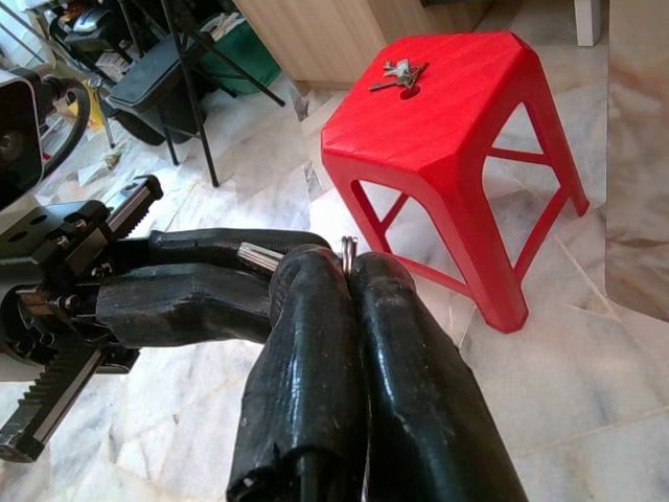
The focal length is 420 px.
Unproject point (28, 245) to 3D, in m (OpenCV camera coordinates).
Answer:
(-0.105, 0.001, 0.143)

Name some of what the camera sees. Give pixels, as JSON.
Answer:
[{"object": "split ring", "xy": [350, 248]}]

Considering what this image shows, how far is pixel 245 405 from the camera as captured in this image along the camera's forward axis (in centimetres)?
6.2

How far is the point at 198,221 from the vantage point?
1.584 m

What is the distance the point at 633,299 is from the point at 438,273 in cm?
38.9

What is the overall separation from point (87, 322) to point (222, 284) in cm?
6.2

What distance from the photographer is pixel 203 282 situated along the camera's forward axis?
0.125 meters

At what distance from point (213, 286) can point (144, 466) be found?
3.890 feet

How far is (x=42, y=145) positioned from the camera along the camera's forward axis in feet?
0.515

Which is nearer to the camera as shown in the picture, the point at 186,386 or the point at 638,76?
the point at 638,76

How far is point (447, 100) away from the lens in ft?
1.978

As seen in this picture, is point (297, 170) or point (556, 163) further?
point (297, 170)

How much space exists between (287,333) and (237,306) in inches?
2.36

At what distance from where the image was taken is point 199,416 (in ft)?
3.480

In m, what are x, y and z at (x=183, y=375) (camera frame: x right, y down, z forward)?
(-0.423, 0.372, 1.169)

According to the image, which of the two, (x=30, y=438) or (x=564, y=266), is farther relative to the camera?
(x=564, y=266)

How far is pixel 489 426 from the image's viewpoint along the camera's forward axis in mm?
62

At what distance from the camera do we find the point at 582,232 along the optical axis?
0.869 meters
